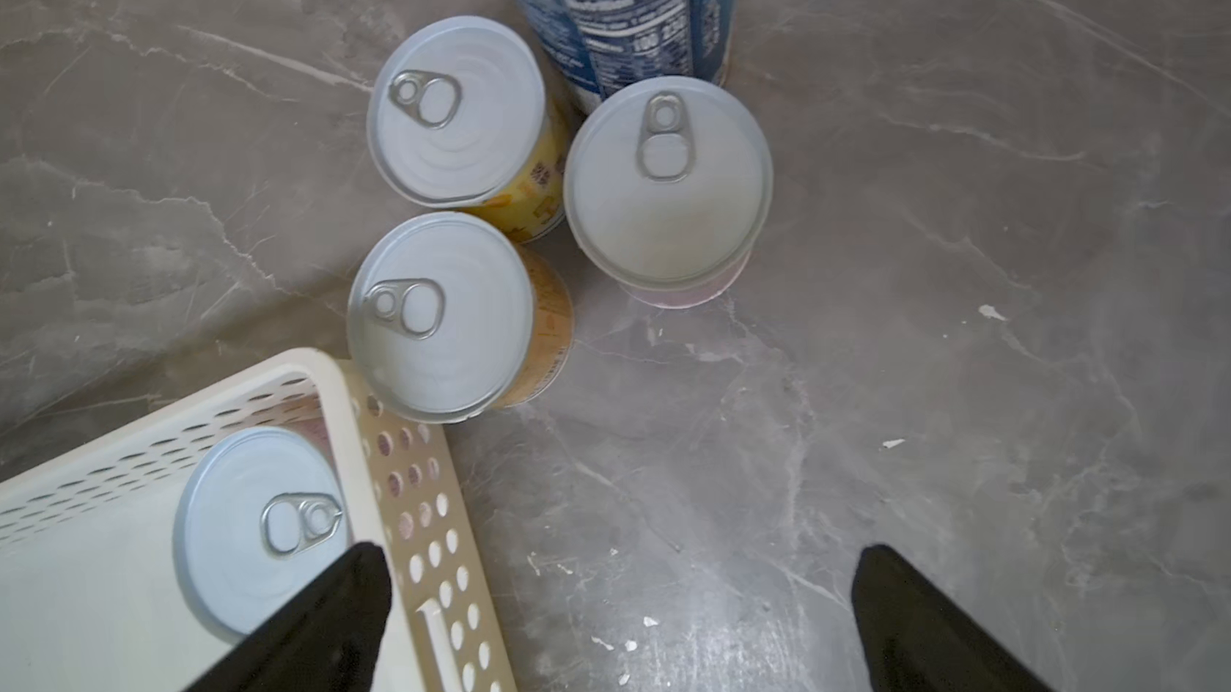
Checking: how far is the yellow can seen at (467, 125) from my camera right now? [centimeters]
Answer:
19.9 centimeters
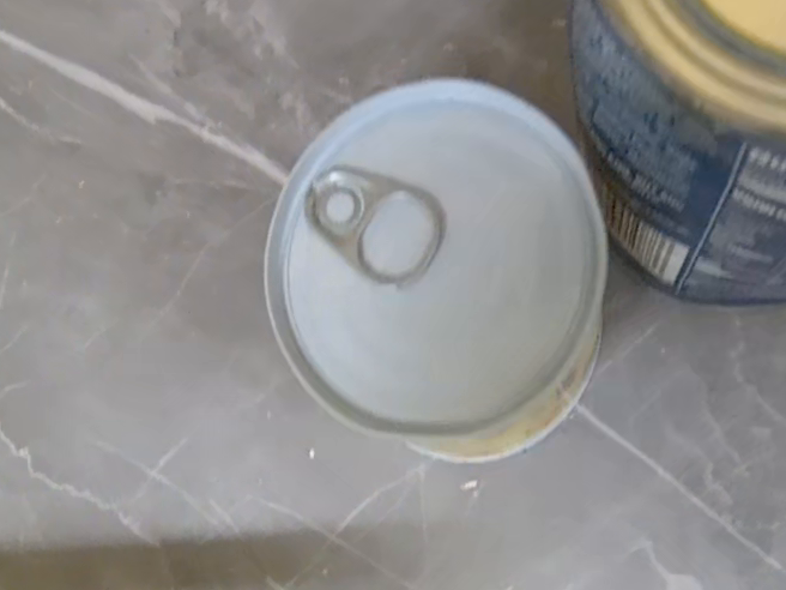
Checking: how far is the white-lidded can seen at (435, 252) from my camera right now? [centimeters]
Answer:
18.0 centimeters
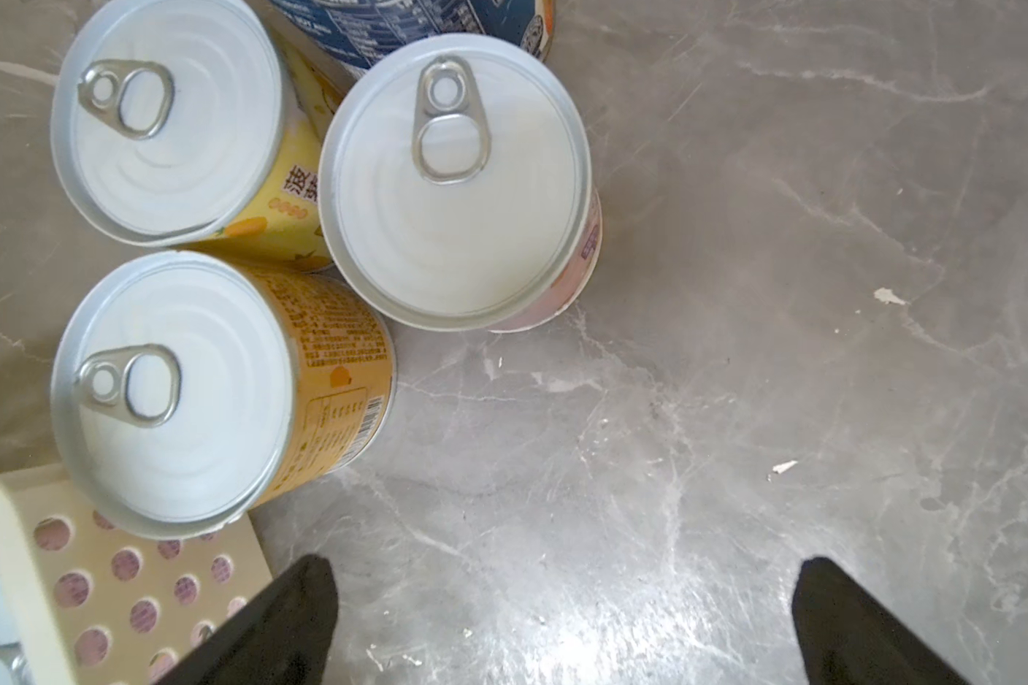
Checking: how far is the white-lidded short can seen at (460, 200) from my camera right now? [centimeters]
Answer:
13.5 centimeters
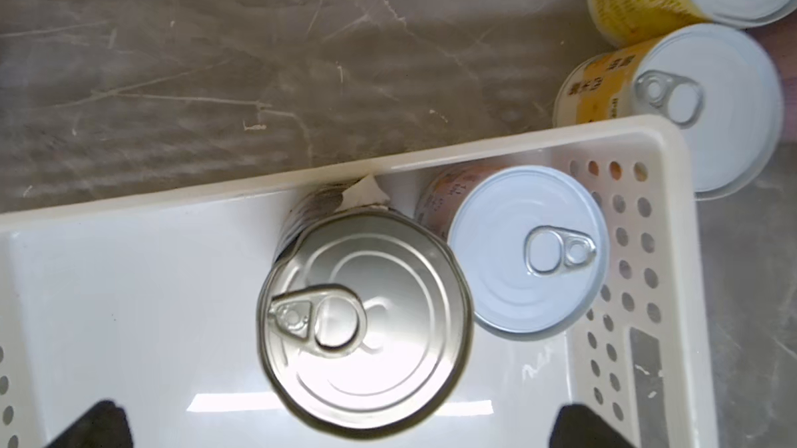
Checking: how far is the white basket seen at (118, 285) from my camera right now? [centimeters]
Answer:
25.0 centimeters
